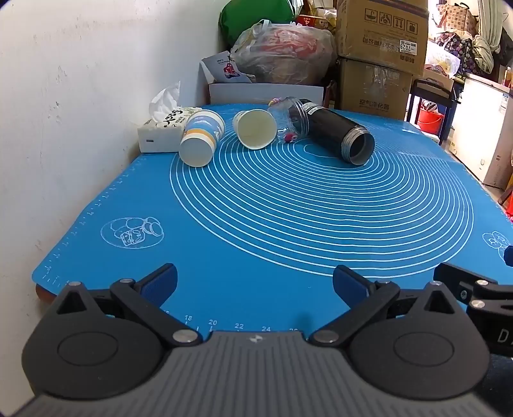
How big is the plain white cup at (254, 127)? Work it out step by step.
Real size ≈ 6.8 cm
Edges: (252, 109), (258, 149)
Apparent size = sqrt((258 - 252)^2 + (149 - 109)^2) = 40 px
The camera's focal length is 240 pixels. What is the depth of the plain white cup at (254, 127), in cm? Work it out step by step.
Distance from the camera = focal length * real size / apparent size = 240 * 6.8 / 40 = 40.8 cm
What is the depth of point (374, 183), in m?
0.315
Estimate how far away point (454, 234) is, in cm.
22.5
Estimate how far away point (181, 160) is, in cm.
37.2
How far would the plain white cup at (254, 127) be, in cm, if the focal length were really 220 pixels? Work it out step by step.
Distance from the camera = focal length * real size / apparent size = 220 * 6.8 / 40 = 37.4 cm
